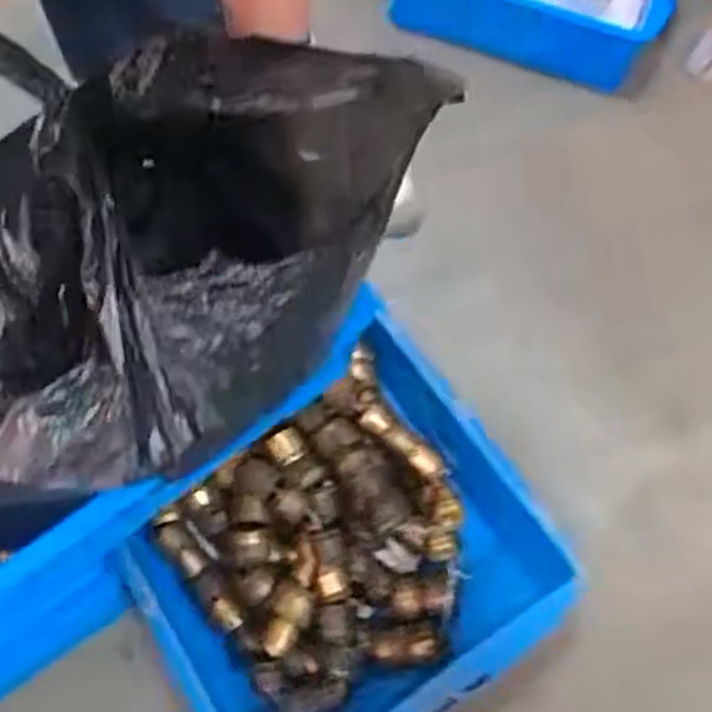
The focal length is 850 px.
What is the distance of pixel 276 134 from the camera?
0.498 metres

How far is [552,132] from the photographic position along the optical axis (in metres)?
1.402

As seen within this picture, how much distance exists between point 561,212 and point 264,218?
3.266 feet

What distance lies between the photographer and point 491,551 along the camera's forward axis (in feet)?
2.990

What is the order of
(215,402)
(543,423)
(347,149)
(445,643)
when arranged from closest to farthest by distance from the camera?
(215,402), (347,149), (445,643), (543,423)

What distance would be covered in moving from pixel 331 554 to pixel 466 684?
154mm

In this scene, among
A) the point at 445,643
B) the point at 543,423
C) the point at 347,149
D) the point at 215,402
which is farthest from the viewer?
the point at 543,423

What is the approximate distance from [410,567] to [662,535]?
49.1 cm

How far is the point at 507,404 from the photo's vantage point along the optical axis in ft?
4.338

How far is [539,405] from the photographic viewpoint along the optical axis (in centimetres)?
129.9

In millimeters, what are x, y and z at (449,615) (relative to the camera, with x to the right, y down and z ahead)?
(82, 234, 808)

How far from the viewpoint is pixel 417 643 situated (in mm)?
814

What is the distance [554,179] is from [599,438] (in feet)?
1.421

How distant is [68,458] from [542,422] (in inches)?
37.98

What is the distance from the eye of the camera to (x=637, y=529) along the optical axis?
48.82 inches

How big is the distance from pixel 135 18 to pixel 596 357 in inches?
35.15

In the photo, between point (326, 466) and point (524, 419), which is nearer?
point (326, 466)

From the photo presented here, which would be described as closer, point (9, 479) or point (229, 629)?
point (9, 479)

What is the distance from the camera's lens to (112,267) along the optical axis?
0.386m

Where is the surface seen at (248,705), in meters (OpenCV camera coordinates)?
(-0.102, 0.324, 0.813)

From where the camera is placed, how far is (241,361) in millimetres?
391

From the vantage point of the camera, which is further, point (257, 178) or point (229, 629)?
point (229, 629)

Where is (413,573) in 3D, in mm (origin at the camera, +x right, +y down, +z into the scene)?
(52, 207, 849)
